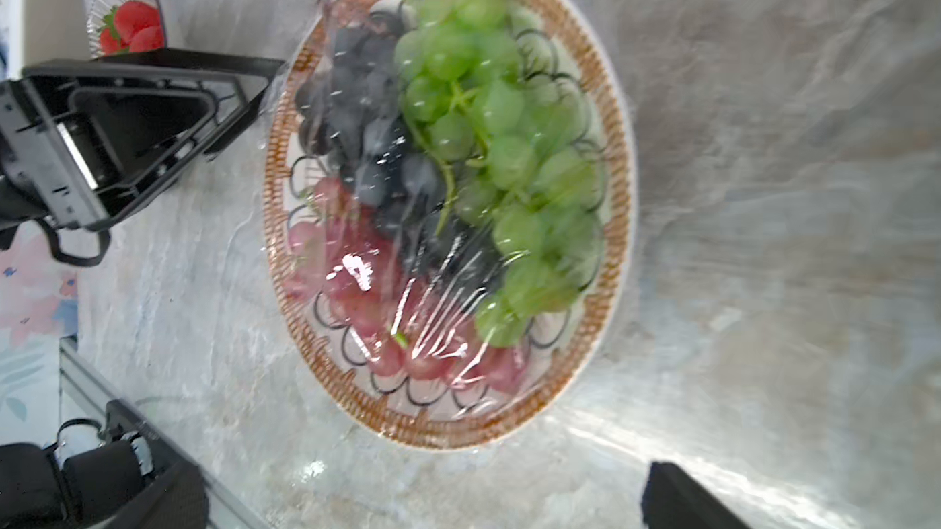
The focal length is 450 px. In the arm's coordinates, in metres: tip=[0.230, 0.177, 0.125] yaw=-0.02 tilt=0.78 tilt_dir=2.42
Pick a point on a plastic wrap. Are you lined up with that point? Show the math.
Plastic wrap: at (455, 193)
Going straight down, the gripper lands at: (572, 387)
Gap right in the image ≈ -0.043 m
Gap up in the image ≈ 0.064 m
Image right, in the arm's axes = (cos(yaw), sin(yaw)) = (cos(-0.02), sin(-0.02)) = (1.000, -0.020)
Image up, in the arm's axes = (-sin(yaw), cos(yaw)) = (0.020, 1.000)
Move = gap right × image right + gap up × image up = -0.043 × (1.000, -0.020) + 0.064 × (0.020, 1.000) = (-0.042, 0.065) m
New position = tip + move = (0.230, 0.177) + (-0.042, 0.065) = (0.188, 0.242) m
Length of the move = √((-0.042)² + 0.065²) = 0.077 m
Lined up (within 0.02 m)? 0.077 ≥ 0.02, so no
